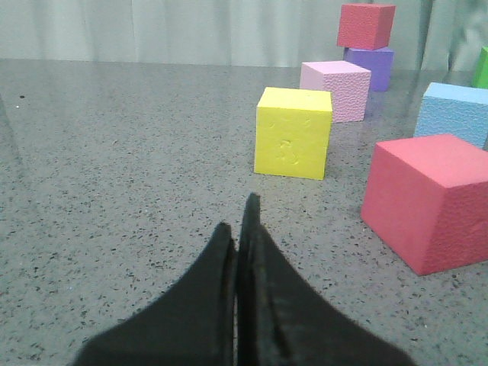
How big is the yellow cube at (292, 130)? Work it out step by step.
Physical size ≈ 7.9 cm
Edge pixels: (289, 175), (296, 89)
Apparent size = √((296 - 289)² + (175 - 89)²) = 86 px
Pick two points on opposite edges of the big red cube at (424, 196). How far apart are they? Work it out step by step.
Physical size ≈ 8.9 cm
Edge pixels: (424, 136), (424, 274)
Apparent size = 274 - 136 = 138 px
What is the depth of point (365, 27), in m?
0.552
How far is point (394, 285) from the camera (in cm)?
21.1
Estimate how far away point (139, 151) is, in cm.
36.3
